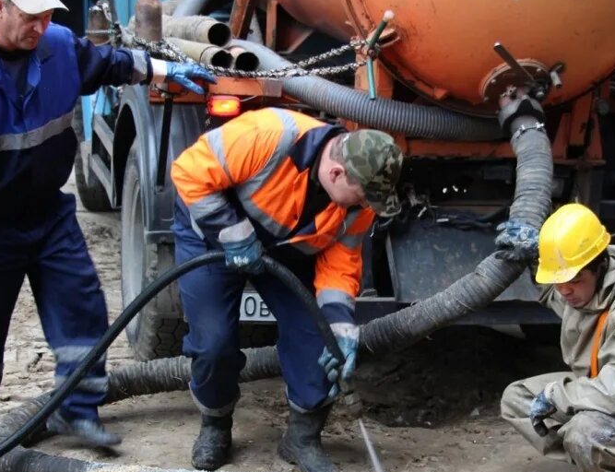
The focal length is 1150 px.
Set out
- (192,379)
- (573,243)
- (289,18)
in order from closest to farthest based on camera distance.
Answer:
(573,243) < (192,379) < (289,18)

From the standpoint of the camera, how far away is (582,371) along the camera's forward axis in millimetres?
3873

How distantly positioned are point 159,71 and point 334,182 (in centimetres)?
99

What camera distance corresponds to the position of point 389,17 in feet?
13.3

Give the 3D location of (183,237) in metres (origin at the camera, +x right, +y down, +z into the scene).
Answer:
(-0.45, 0.01, 4.23)

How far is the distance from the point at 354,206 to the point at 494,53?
0.72m

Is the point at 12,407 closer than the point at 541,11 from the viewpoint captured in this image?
No

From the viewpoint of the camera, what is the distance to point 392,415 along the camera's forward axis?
205 inches

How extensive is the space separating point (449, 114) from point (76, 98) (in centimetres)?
137

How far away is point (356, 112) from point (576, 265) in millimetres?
1111

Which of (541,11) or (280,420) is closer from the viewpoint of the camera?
(541,11)

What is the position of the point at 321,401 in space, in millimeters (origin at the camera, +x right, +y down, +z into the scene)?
(51, 610, 4236)

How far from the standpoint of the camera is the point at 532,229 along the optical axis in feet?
12.8

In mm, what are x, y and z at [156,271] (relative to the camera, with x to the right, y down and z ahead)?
(-624, 147, 4770)

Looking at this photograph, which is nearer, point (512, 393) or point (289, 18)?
point (512, 393)

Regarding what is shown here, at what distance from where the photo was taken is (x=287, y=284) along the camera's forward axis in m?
3.93

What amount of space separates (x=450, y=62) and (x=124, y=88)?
1.96 m

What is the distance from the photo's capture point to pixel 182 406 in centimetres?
498

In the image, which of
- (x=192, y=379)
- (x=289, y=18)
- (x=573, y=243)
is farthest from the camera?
(x=289, y=18)

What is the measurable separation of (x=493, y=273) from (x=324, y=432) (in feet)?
3.94

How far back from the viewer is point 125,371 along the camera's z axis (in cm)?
477

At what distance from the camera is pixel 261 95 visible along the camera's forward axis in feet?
14.9

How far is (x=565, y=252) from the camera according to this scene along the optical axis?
3.60 meters
